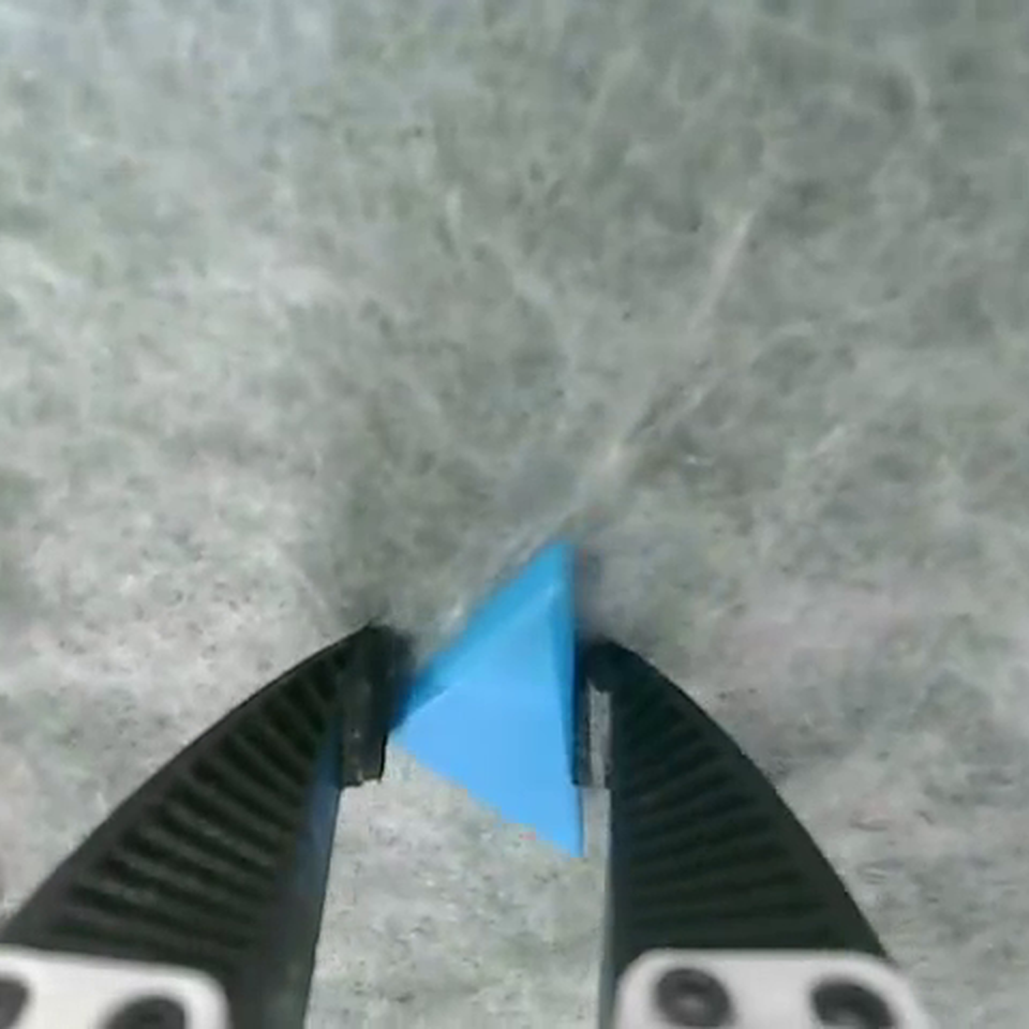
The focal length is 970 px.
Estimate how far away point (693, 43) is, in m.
0.087
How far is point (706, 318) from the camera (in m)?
0.100
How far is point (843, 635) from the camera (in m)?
0.119
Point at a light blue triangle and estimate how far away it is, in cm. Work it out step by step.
Location: (502, 695)
Edge pixels: (408, 698), (584, 698)
Size in pixels = 584 − 408 = 176 px
Real size ≈ 2.2 cm
Distance = focal length × real size ÷ size in pixels = 970 × 2.2 ÷ 176 = 12.1 cm
